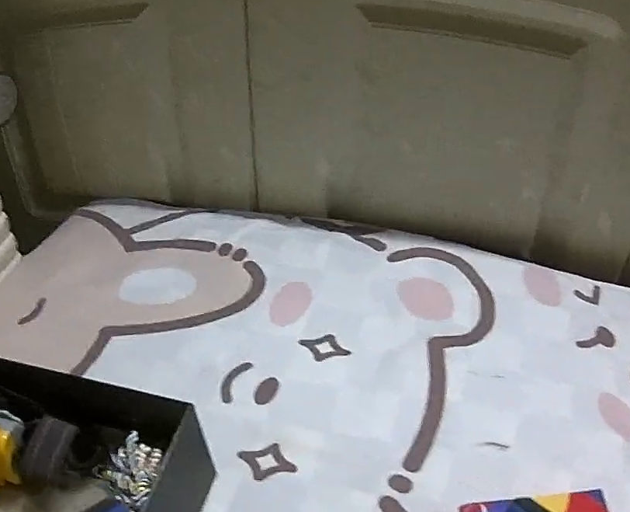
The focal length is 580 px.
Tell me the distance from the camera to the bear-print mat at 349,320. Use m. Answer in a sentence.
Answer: The picture puts the bear-print mat at 349,320 at a depth of 0.430 m.
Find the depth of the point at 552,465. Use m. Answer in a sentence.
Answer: The estimated depth of the point at 552,465 from the camera is 0.328 m.
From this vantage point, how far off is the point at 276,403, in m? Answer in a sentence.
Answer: As far as I can tell, the point at 276,403 is 0.369 m from the camera.
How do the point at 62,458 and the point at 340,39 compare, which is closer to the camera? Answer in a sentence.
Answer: Between the point at 62,458 and the point at 340,39, the one that comes first in depth is the point at 62,458.
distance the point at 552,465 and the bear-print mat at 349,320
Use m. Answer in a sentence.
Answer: As the crow flies, the point at 552,465 to the bear-print mat at 349,320 is 0.181 m.
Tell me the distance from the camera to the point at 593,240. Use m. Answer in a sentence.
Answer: The estimated depth of the point at 593,240 from the camera is 0.472 m.
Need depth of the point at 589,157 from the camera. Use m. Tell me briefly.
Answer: The depth of the point at 589,157 is 0.431 m.
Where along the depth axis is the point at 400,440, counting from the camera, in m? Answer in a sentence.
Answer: From where the picture was taken, the point at 400,440 is about 0.346 m away.
